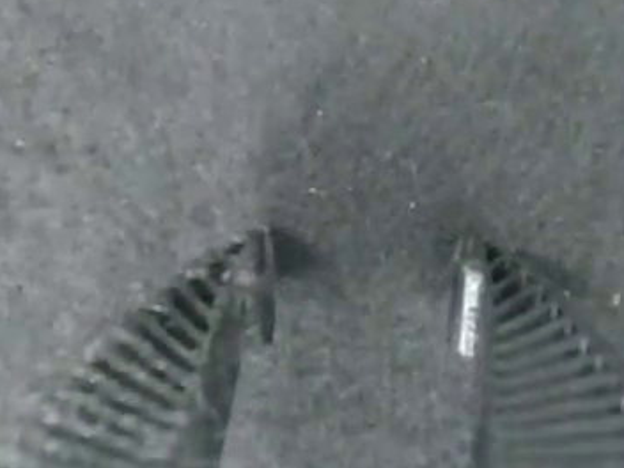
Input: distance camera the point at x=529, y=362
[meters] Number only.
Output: 0.100
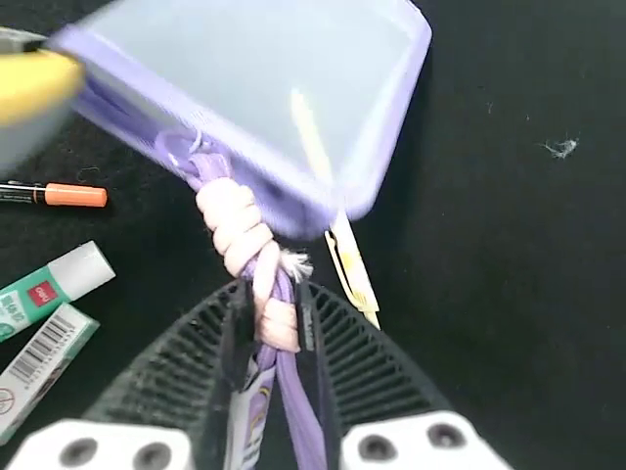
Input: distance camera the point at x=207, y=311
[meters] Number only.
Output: 0.104
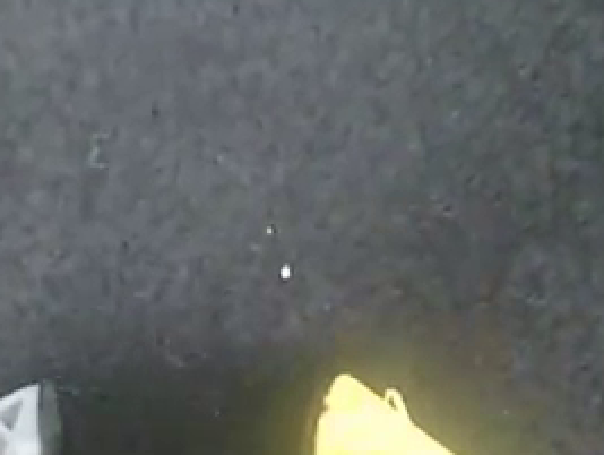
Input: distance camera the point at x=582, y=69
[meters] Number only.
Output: 0.142
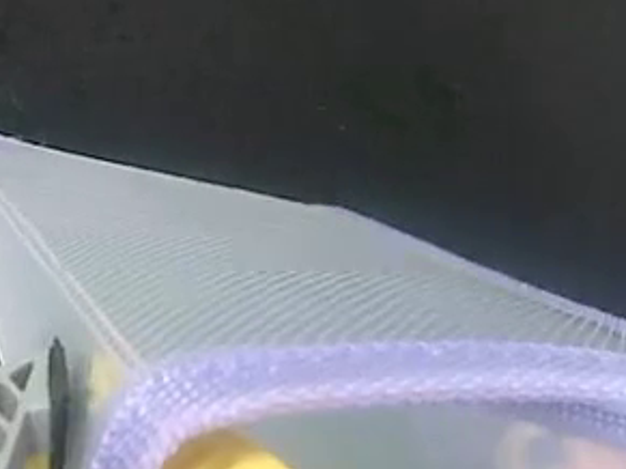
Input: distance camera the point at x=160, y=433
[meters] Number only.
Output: 0.102
